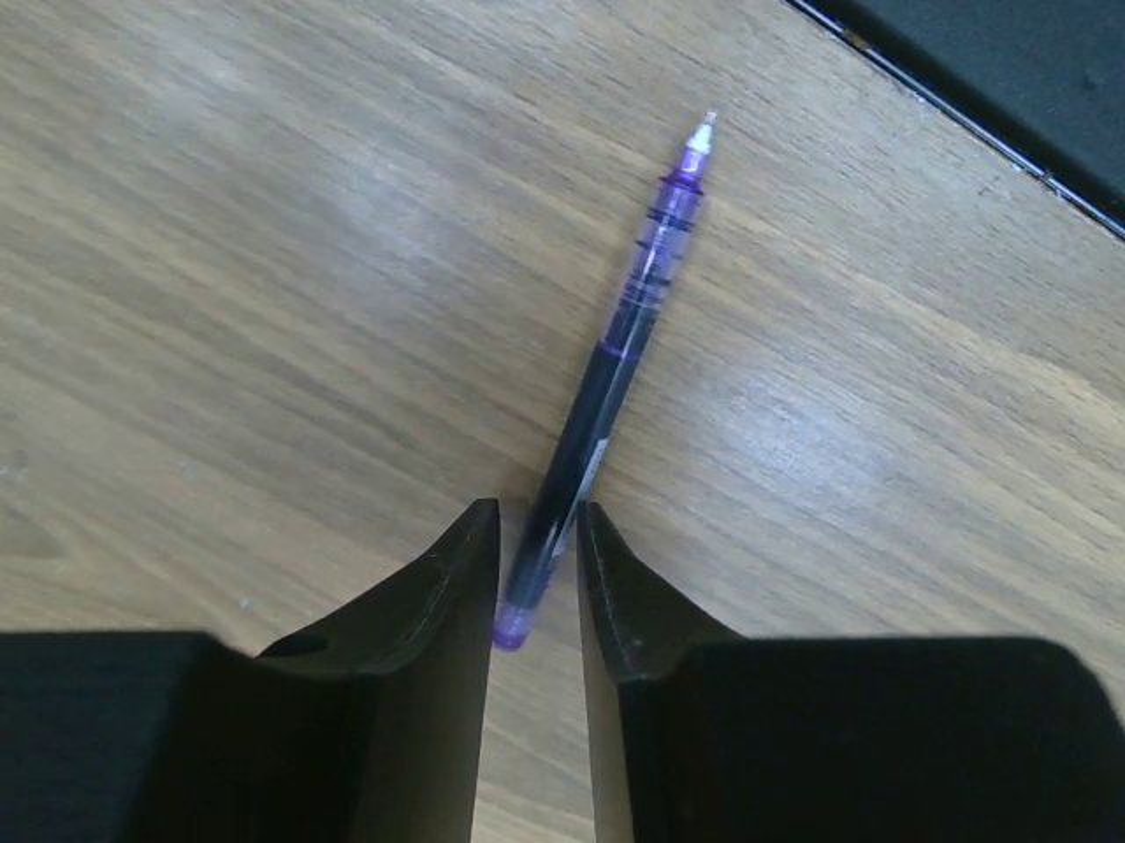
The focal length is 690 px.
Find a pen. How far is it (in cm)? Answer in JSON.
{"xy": [661, 241], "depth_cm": 13.4}
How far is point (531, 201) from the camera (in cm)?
13.3
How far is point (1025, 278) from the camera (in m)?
0.13
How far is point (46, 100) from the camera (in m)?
0.13
